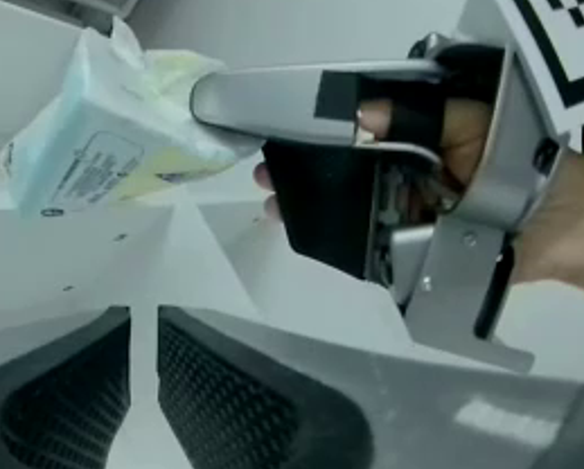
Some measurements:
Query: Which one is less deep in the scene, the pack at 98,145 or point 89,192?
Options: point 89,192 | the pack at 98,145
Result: the pack at 98,145
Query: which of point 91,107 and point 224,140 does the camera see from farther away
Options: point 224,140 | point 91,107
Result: point 224,140
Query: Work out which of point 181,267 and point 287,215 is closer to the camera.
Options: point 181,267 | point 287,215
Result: point 287,215
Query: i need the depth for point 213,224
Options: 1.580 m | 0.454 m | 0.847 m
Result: 0.454 m
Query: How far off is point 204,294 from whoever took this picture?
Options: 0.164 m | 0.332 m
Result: 0.332 m
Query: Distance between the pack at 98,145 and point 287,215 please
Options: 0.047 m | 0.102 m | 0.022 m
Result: 0.102 m
